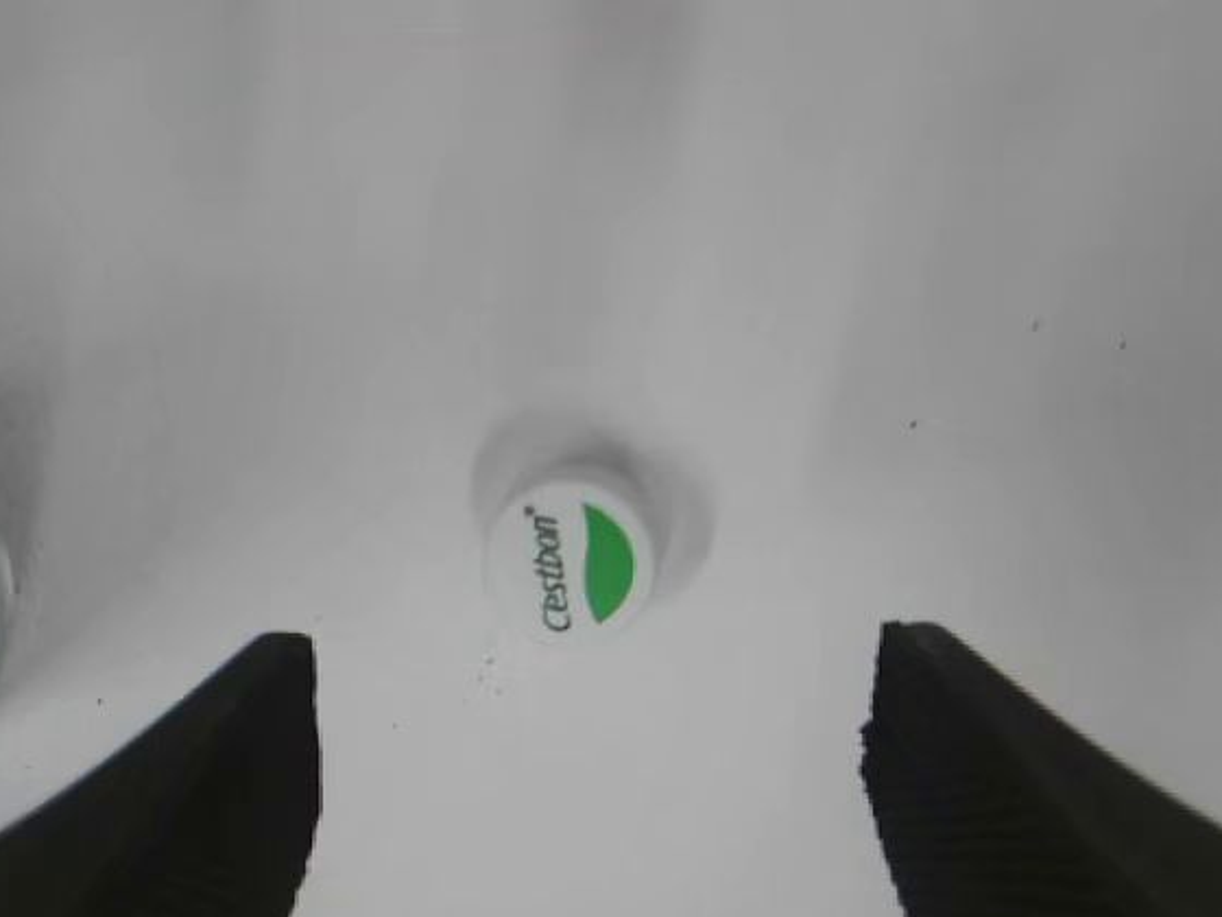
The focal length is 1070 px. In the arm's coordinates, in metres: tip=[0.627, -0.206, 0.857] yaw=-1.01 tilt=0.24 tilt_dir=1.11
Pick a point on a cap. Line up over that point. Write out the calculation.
Cap: at (570, 562)
Spot straight below the gripper: (639, 539)
Gap right in the image: about -0.012 m
Gap up in the image: about -0.004 m
Image right, in the arm's axes = (cos(yaw), sin(yaw)) = (cos(-1.01), sin(-1.01)) = (0.532, -0.847)
Image up, in the arm's axes = (-sin(yaw), cos(yaw)) = (0.847, 0.532)
Move = gap right * image right + gap up * image up = -0.012 * (0.532, -0.847) + (-0.004) * (0.847, 0.532) = (-0.010, 0.008) m
Goal = tip + move = (0.627, -0.206) + (-0.010, 0.008) = (0.617, -0.198) m
Distance to move = sqrt((-0.010)^2 + 0.008^2) = 0.013 m
Lined up to begin with (within 0.02 m)? 0.013 < 0.02, so yes
